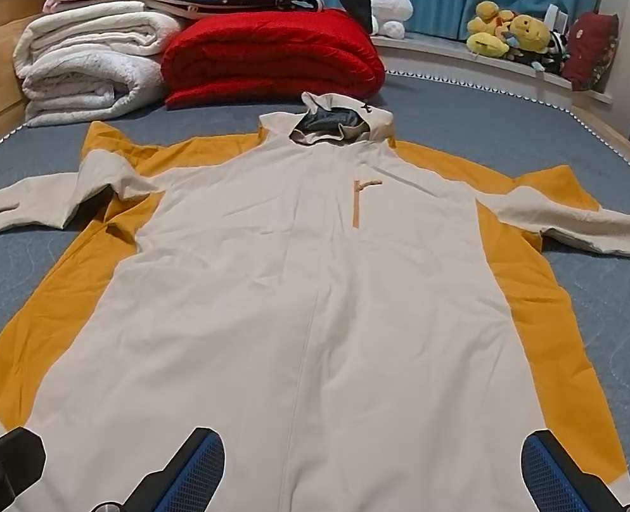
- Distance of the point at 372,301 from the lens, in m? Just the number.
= 0.363
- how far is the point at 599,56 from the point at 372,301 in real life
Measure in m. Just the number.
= 1.516
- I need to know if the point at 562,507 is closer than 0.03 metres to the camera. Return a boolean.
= False
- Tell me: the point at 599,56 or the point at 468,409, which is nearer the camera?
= point at 468,409
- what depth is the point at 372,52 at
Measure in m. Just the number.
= 0.904
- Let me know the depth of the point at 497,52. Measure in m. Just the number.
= 1.240
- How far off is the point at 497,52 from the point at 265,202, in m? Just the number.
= 1.256
